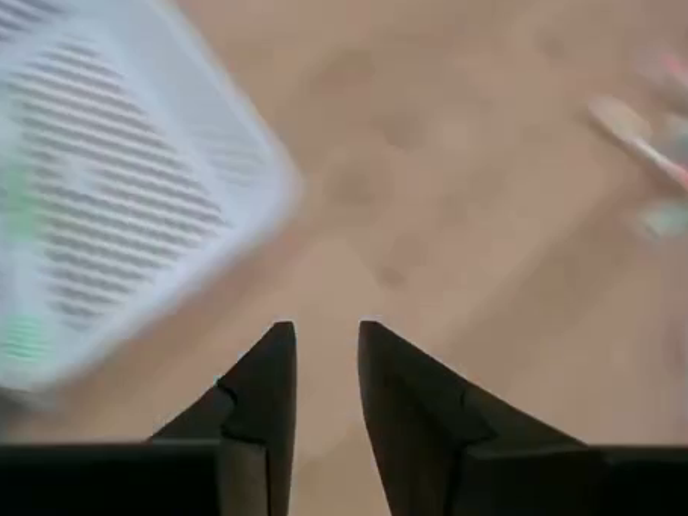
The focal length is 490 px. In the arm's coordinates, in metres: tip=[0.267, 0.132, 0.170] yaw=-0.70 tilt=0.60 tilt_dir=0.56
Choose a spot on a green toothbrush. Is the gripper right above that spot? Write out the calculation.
Green toothbrush: pixel (17, 203)
Spot straight below the gripper: (235, 352)
Error right in the picture ≈ -0.122 m
Error up in the picture ≈ 0.080 m
Picture right, in the arm's axes = (cos(yaw), sin(yaw)) = (cos(-0.70), sin(-0.70)) = (0.765, -0.644)
Picture up, in the arm's axes = (-sin(yaw), cos(yaw)) = (0.644, 0.765)
Move = error right × picture right + error up × picture up = -0.122 × (0.765, -0.644) + 0.080 × (0.644, 0.765) = (-0.042, 0.140) m
New position = tip + move = (0.267, 0.132) + (-0.042, 0.140) = (0.225, 0.272) m
Distance to move = √((-0.042)² + 0.140²) = 0.146 m
Lined up (within 0.02 m)? 0.146 ≥ 0.02, so no
